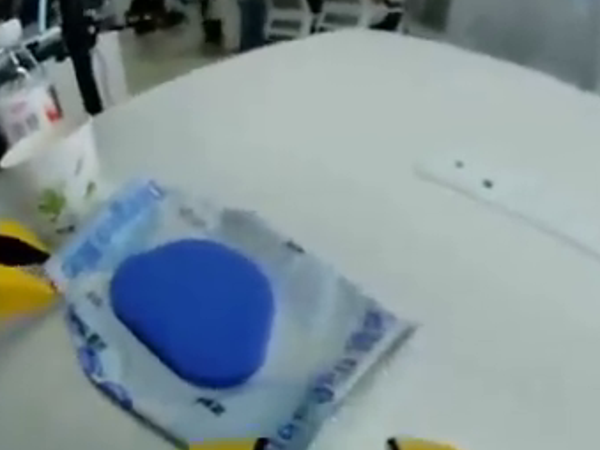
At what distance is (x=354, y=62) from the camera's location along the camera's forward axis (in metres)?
0.569

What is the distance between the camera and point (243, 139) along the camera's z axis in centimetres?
35.8

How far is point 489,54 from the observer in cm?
87.3

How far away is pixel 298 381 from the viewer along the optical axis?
0.499 feet

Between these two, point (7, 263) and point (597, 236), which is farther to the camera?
point (597, 236)

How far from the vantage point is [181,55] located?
3.819 metres

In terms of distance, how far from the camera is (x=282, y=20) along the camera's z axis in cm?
255.4

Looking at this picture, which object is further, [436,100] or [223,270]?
[436,100]

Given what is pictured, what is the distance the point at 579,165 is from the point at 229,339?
382 millimetres

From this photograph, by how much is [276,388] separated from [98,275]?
139 mm

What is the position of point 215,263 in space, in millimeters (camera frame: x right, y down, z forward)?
(-48, 21, 207)

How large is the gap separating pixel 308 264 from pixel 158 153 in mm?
228

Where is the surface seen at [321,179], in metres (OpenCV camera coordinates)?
(0.016, -0.035, 0.291)

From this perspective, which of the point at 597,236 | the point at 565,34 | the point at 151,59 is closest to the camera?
the point at 597,236

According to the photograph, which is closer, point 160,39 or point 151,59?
point 151,59

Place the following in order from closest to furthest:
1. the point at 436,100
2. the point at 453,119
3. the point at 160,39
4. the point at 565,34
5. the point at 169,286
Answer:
the point at 169,286 < the point at 453,119 < the point at 436,100 < the point at 565,34 < the point at 160,39

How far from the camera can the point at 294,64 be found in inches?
22.56

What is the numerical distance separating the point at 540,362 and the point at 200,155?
31.4 cm

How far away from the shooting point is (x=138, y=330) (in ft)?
0.585

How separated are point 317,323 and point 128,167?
0.259 metres

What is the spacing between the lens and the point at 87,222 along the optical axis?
231 millimetres

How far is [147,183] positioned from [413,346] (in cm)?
20.5

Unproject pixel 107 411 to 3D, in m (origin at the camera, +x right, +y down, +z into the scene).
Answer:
(-0.097, 0.088, 0.150)
